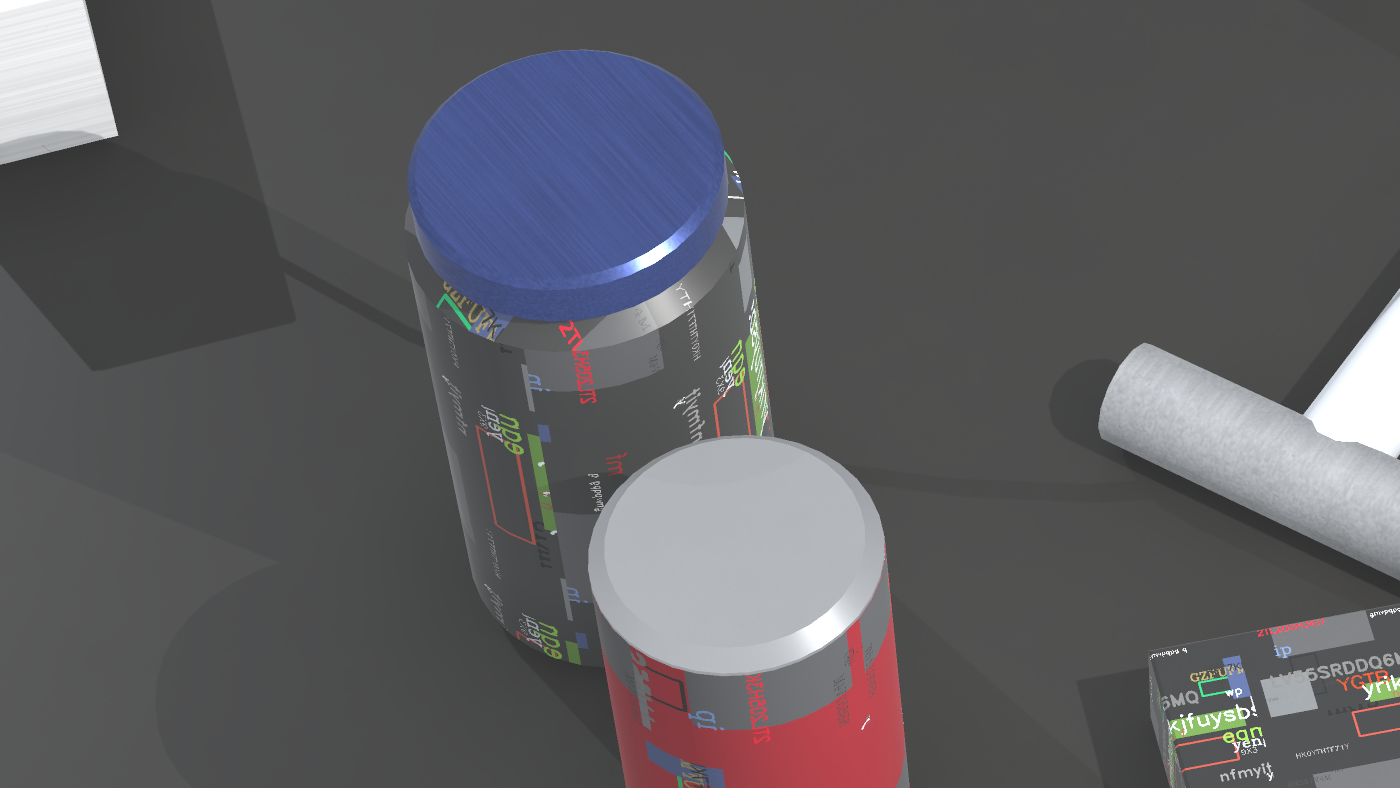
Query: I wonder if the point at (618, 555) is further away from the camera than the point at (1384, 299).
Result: No
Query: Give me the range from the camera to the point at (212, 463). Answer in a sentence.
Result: The distance between the lens and the point at (212, 463) is 1.32m.
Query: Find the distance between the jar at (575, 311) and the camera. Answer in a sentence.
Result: The jar at (575, 311) has a depth from the camera of 1.16m.
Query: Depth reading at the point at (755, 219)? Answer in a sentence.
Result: The distance between the lens and the point at (755, 219) is 1.36m.
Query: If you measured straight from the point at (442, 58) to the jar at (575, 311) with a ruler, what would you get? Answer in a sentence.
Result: The straight-line distance between the point at (442, 58) and the jar at (575, 311) is 0.26m.
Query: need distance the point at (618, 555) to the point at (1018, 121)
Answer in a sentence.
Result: The distance from the point at (618, 555) to the point at (1018, 121) is 0.28m.
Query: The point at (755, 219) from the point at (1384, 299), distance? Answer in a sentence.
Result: The estimated distance from the point at (1384, 299) to the point at (755, 219) is 0.17m.
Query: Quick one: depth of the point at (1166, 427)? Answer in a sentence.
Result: The point at (1166, 427) is at a depth of 1.27m.
